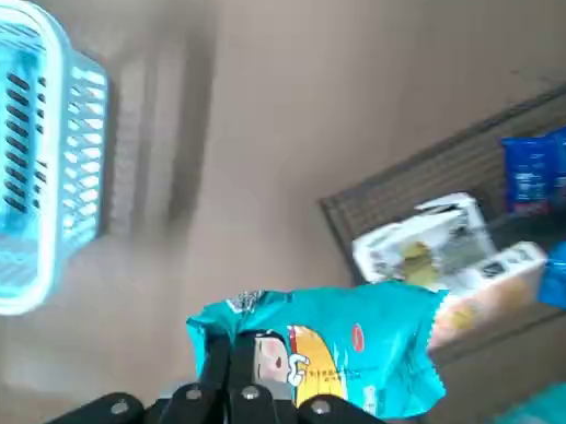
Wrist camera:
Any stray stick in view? No.
